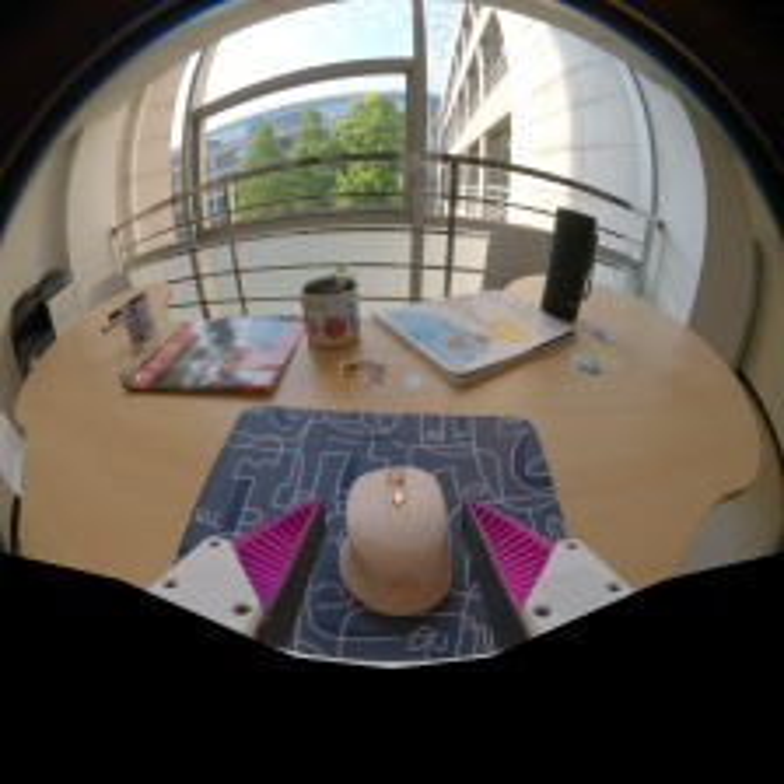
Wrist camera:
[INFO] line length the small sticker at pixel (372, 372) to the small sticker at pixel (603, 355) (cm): 37.7
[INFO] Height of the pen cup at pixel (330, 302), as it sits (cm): 8.6
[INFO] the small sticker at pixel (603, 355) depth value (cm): 41.5
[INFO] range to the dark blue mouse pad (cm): 25.5
